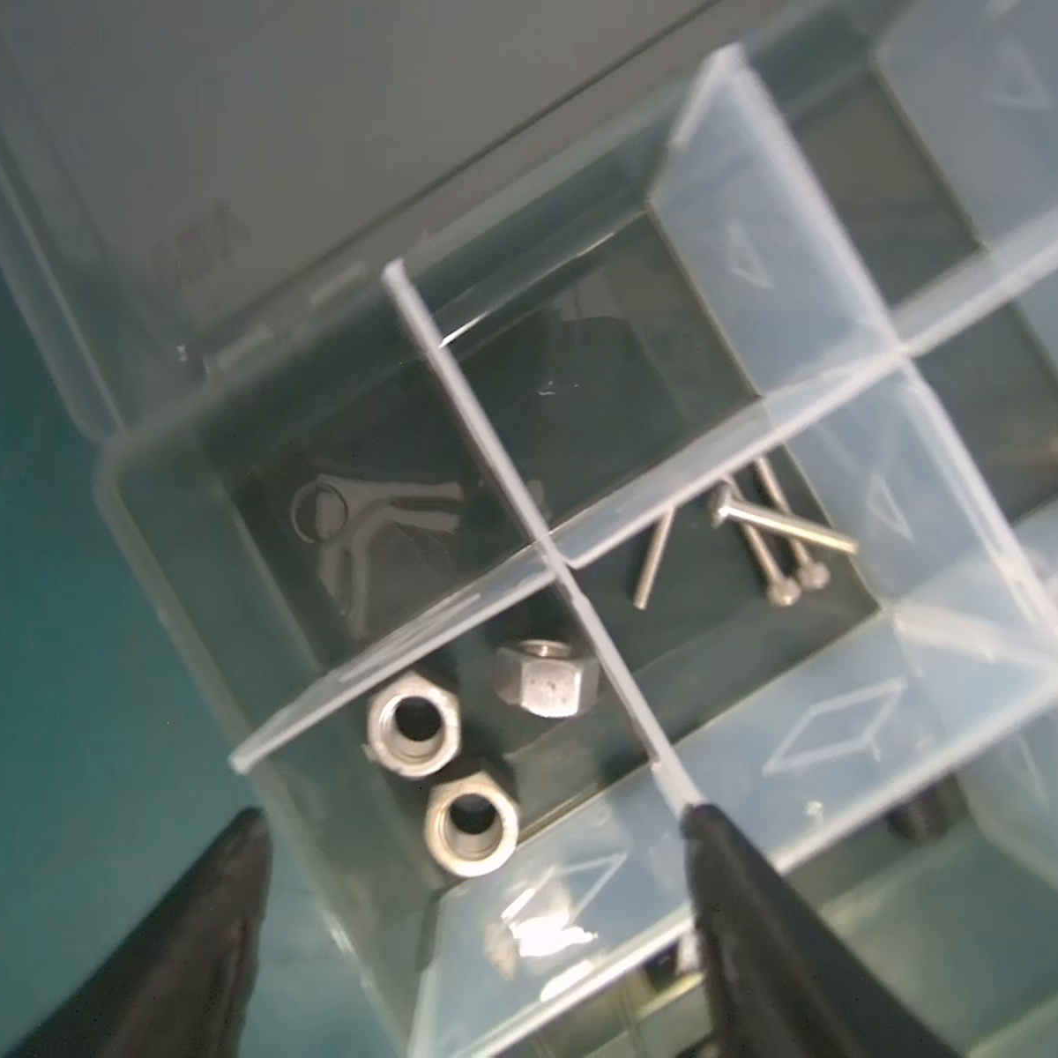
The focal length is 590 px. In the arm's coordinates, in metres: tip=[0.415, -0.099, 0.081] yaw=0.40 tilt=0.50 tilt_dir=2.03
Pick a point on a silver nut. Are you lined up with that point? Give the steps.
Silver nut: at (547, 677)
Spot straight below the gripper: (478, 717)
Gap right in the picture ≈ 0.017 m
Gap up in the picture ≈ 0.015 m
Picture right, in the arm's axes = (cos(yaw), sin(yaw)) = (cos(0.40), sin(0.40)) = (0.921, 0.389)
Picture up, in the arm's axes = (-sin(yaw), cos(yaw)) = (-0.389, 0.921)
Move = gap right · picture right + gap up · picture up = 0.017 · (0.921, 0.389) + 0.015 · (-0.389, 0.921) = (0.010, 0.020) m
Target = tip + move = (0.415, -0.099) + (0.010, 0.020) = (0.425, -0.079) m
Distance to move = √(0.010² + 0.020²) = 0.022 m
Lined up (within 0.02 m)? 0.022 ≥ 0.02, so no
